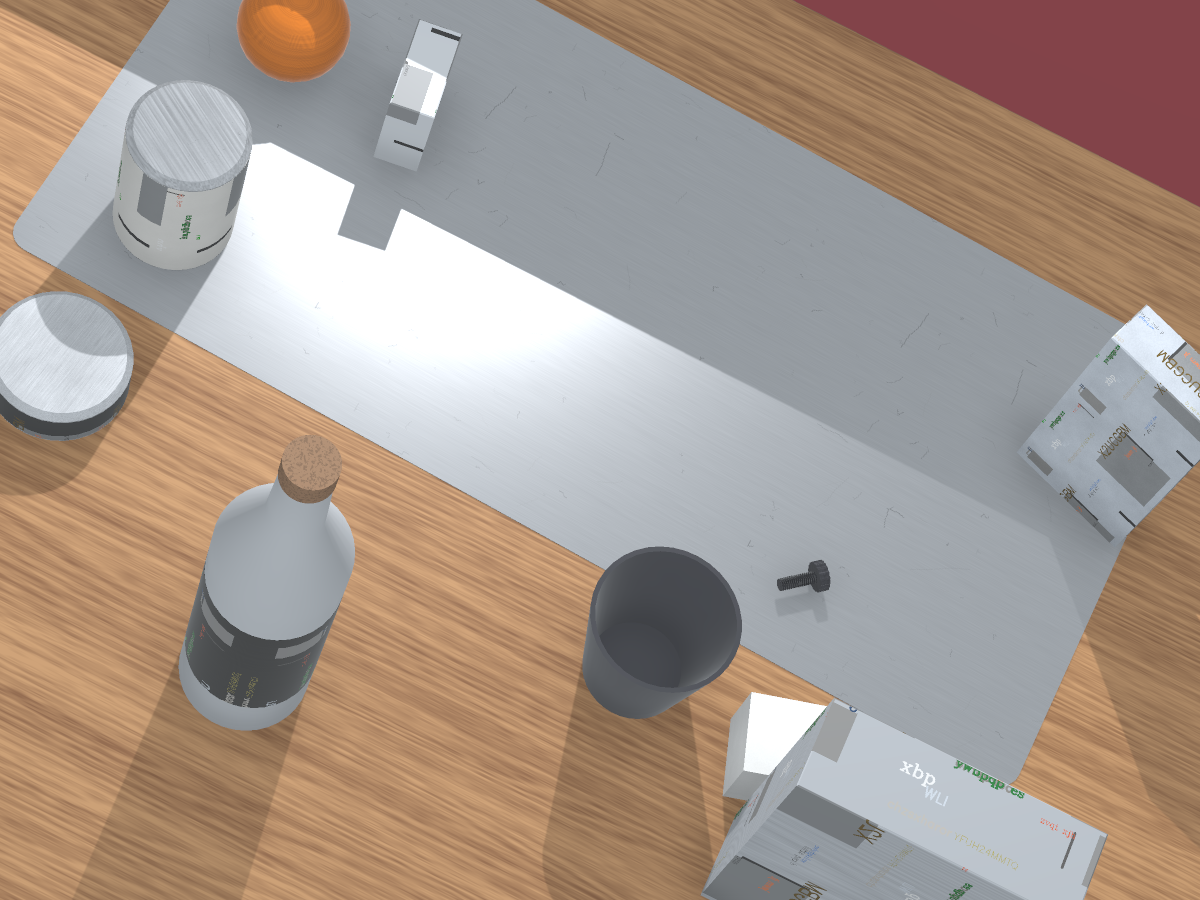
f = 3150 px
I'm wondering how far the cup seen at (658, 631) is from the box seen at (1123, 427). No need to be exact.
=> 0.3 metres
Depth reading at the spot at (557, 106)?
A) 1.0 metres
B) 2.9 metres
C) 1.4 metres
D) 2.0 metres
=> D
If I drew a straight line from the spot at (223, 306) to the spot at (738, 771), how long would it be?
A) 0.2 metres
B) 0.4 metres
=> B
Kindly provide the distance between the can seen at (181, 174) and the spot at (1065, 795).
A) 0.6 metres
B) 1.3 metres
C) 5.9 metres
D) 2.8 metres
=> A
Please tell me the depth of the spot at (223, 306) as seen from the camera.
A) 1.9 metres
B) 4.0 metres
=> A
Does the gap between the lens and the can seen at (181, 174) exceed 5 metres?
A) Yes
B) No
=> B
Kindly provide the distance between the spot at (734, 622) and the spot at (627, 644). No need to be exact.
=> 0.1 metres
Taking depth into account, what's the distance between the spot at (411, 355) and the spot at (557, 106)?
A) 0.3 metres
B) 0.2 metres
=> B
